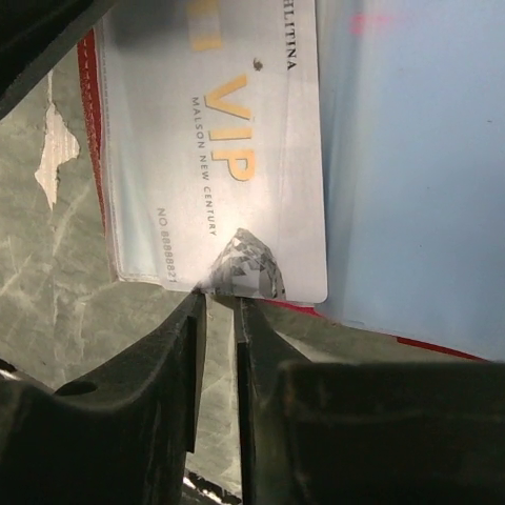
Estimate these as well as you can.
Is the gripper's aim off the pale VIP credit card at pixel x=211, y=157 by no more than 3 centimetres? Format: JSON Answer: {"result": false}
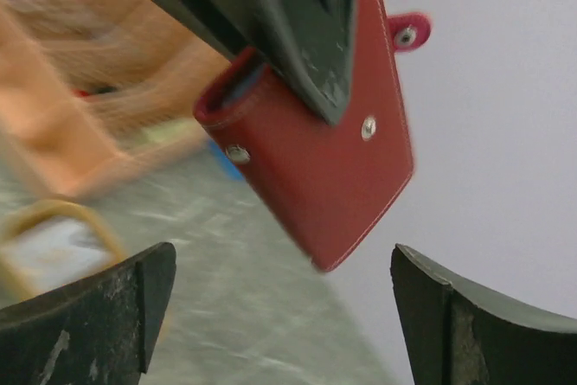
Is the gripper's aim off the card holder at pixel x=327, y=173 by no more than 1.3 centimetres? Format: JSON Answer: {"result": false}
